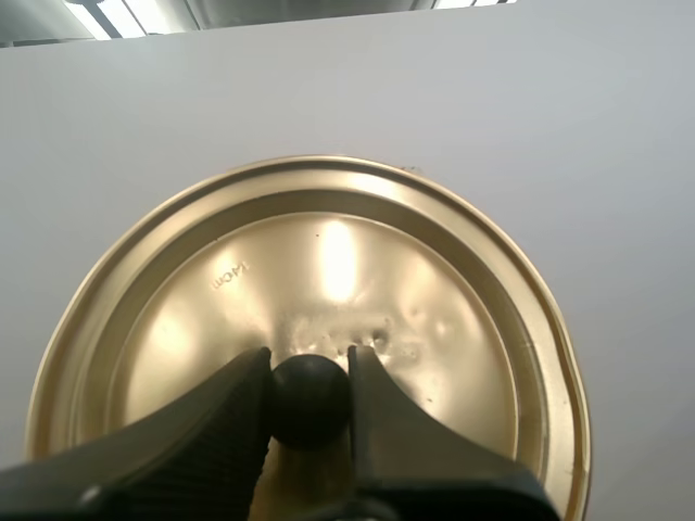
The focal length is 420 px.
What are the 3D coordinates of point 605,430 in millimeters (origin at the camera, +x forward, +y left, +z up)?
(415, -248, -170)

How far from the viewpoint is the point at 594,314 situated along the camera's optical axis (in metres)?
0.414

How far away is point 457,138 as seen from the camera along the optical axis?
42.7 cm

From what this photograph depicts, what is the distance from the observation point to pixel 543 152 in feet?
1.412

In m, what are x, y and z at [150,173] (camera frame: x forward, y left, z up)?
(0.405, 0.198, 0.083)

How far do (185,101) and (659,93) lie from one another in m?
0.499

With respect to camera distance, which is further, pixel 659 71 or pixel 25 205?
pixel 659 71

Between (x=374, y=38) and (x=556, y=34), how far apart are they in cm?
20.1

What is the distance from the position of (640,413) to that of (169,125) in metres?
0.548

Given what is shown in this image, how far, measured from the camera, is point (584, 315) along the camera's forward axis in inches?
16.27

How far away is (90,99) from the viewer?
41.0cm

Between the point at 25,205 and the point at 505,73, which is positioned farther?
the point at 505,73

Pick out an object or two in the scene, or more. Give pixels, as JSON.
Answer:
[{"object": "round gold metal lid", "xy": [327, 272]}]

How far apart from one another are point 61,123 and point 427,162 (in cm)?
35.9

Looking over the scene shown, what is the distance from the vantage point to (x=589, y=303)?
415 millimetres

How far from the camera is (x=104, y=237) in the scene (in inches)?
15.61

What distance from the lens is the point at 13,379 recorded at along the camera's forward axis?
38.3 cm
